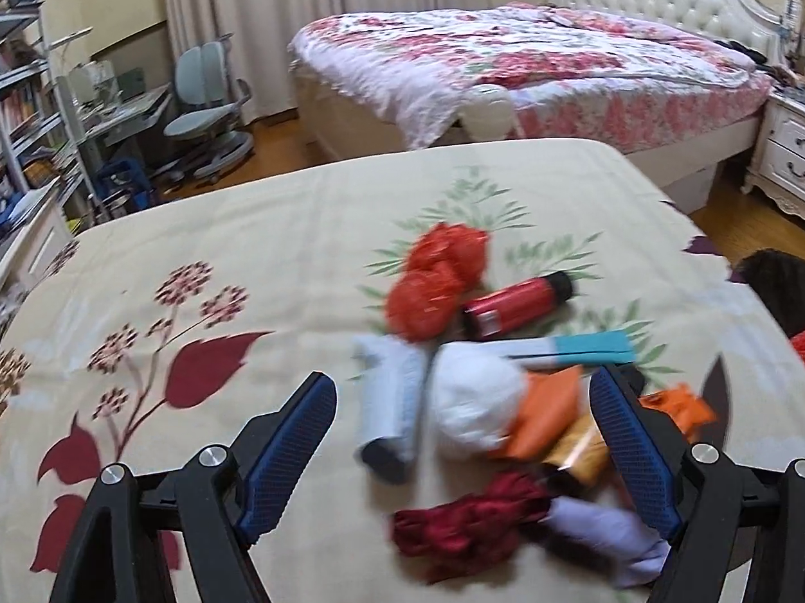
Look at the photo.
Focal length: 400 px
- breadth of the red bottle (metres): 0.022
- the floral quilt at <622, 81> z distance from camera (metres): 0.811
